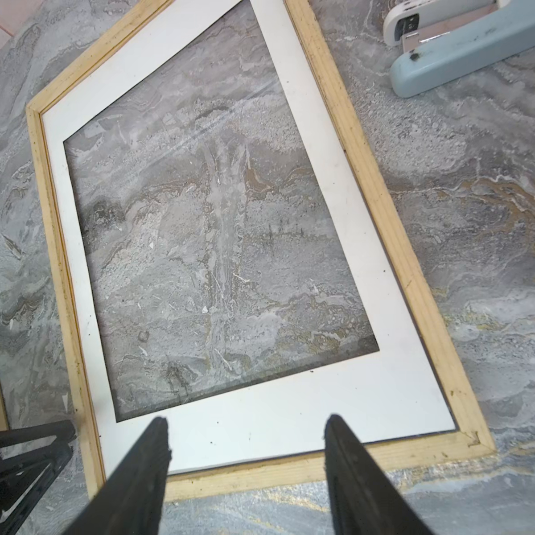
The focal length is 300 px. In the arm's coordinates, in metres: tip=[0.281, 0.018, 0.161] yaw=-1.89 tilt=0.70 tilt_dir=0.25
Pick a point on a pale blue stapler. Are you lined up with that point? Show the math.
Pale blue stapler: pixel (477, 46)
Spot straight below the gripper: (323, 353)
Gap right in the picture ≈ 0.102 m
Gap up in the picture ≈ 0.181 m
Picture right, in the arm's axes = (cos(yaw), sin(yaw)) = (cos(-1.89), sin(-1.89)) = (-0.314, -0.949)
Picture up, in the arm's axes = (-sin(yaw), cos(yaw)) = (0.949, -0.314)
Move = gap right × picture right + gap up × picture up = 0.102 × (-0.314, -0.949) + 0.181 × (0.949, -0.314) = (0.140, -0.154) m
Goal = tip + move = (0.281, 0.018) + (0.140, -0.154) = (0.421, -0.136) m
Length of the move = √(0.140² + (-0.154)²) = 0.208 m
Lined up (within 0.02 m)? 0.208 ≥ 0.02, so no
